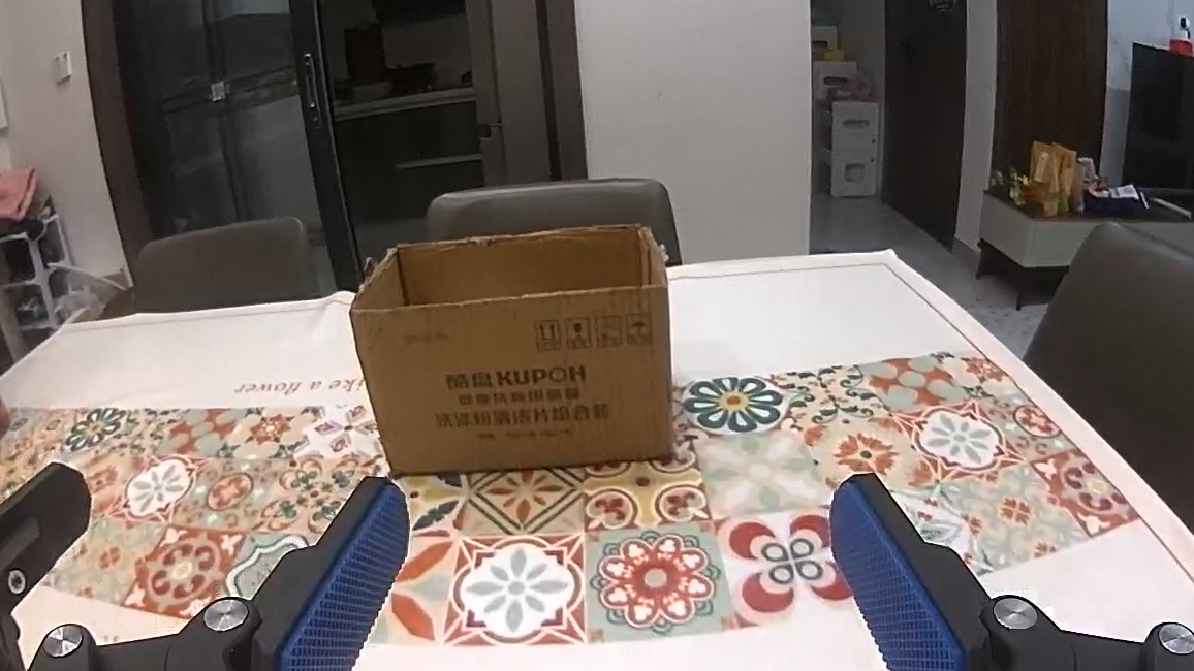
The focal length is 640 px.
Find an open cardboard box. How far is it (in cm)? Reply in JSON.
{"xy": [516, 357], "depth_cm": 45.1}
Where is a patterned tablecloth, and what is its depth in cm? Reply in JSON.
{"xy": [671, 569], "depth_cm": 39.6}
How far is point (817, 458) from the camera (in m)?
0.485
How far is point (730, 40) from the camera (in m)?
1.478
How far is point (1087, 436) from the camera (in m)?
0.450
